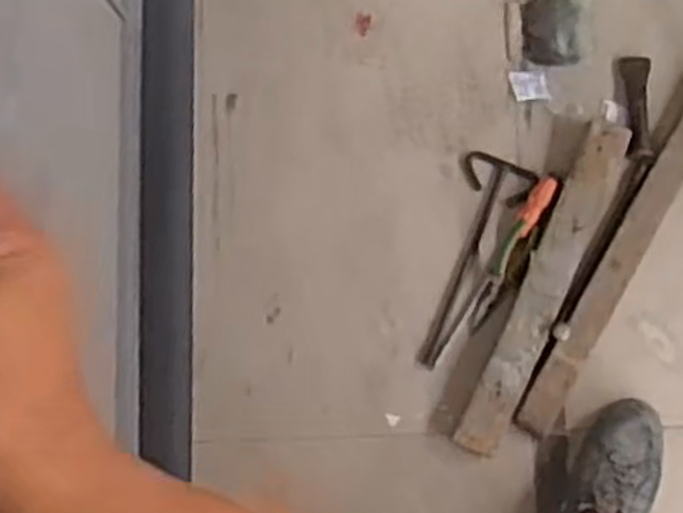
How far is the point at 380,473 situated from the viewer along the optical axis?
122.7cm

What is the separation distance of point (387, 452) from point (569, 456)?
228 millimetres

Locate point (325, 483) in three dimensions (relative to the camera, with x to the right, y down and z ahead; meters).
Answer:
(-0.019, 0.285, 1.235)

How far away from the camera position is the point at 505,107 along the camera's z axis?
125.0 centimetres

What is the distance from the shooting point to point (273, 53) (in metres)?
1.284

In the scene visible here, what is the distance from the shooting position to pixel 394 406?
1232 mm

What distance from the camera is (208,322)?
1.262 metres

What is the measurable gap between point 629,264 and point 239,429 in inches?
21.22

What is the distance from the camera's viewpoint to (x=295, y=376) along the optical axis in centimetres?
125.5

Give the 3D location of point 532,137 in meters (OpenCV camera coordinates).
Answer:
(0.252, -0.156, 1.235)

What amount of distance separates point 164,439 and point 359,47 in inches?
24.27

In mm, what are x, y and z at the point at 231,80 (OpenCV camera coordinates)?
(-147, -236, 1287)

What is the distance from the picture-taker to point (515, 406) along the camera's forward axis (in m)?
1.189

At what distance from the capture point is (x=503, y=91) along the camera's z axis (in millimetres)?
1252

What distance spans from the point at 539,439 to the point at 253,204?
1.562 feet

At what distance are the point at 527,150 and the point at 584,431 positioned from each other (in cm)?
36.3

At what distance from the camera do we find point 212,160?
4.210 feet

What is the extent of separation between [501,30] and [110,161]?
628 mm
